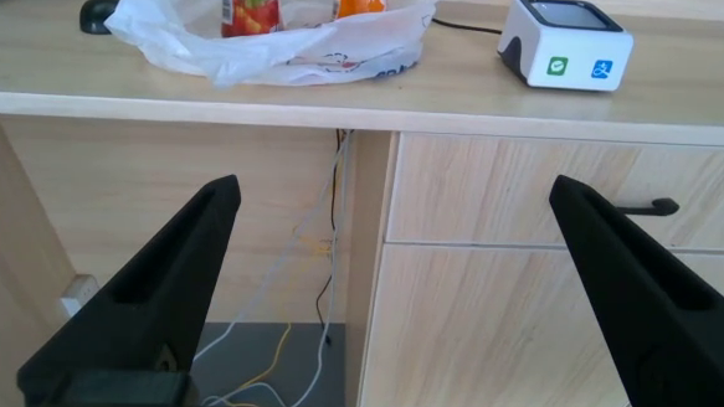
Operator: How far is the counter seen at (122,98) from where the picture was taken?
Robot: 345 millimeters.
Operator: What distance is the scanner seen at (565,46) from the camera at?
Robot: 382 millimeters.
Operator: Give the depth of the shopping bag seen at (282,46) relative to the camera.
Robot: 308 millimeters.
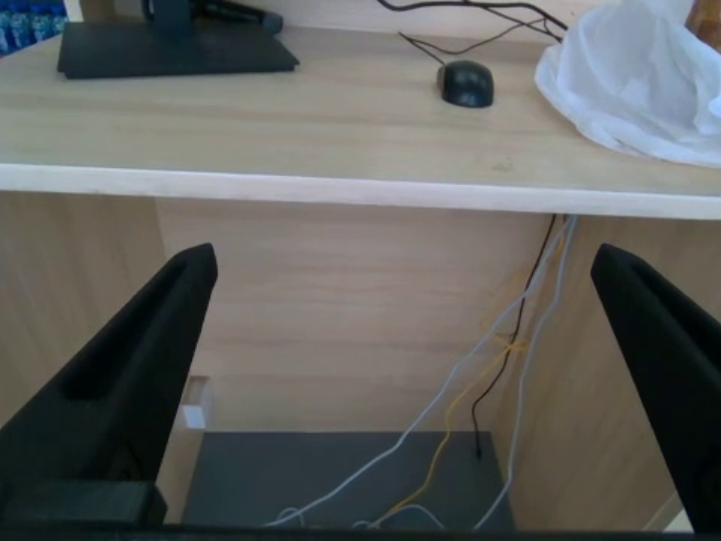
Operator: How far is the bag seen at (643,90) from where the picture was taken?
Robot: 373 millimeters.
Operator: What distance is the table seen at (341,143) from the camera at?
Robot: 387 millimeters.
Operator: Give the depth of the spot at (660,323) relative to the camera.
Robot: 102 millimeters.
